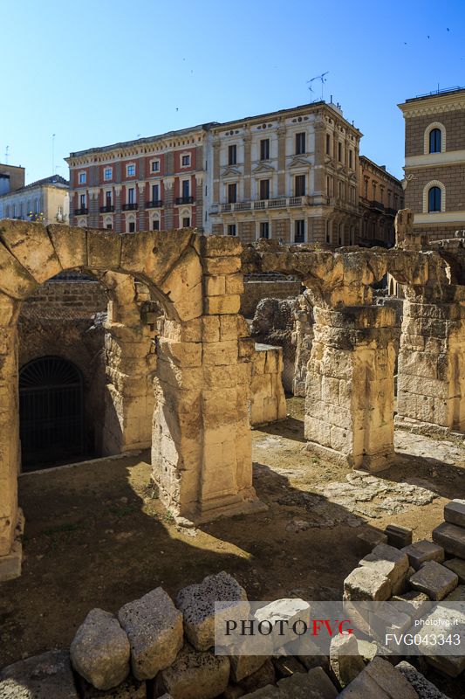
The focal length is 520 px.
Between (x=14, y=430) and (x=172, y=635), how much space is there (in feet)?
9.84

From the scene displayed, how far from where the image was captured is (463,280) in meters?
11.7

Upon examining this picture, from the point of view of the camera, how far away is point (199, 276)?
22.0 ft

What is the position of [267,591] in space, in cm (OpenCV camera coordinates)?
(36, 247, 527)

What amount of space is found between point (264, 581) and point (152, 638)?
6.24 feet

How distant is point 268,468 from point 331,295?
316 cm

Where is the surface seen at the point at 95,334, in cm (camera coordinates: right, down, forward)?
(-310, -35, 1171)

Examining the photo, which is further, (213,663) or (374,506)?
(374,506)

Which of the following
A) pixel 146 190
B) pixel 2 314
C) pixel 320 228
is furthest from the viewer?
pixel 146 190

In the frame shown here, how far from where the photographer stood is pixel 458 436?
409 inches

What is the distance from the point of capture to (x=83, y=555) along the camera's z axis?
595 cm

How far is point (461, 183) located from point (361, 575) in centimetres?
2468

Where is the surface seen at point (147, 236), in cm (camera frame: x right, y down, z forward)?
(-102, -136, 625)

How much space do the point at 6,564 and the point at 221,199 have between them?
100ft

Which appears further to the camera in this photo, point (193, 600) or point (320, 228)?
point (320, 228)

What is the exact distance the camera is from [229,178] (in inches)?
1307

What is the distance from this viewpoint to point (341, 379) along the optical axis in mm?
8883

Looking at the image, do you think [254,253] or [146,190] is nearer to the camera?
[254,253]

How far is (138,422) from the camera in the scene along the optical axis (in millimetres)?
9430

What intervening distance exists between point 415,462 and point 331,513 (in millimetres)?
2819

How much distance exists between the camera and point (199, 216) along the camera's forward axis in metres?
34.8

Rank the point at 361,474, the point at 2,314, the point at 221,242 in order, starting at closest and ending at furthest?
1. the point at 2,314
2. the point at 221,242
3. the point at 361,474

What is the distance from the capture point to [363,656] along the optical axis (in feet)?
13.8
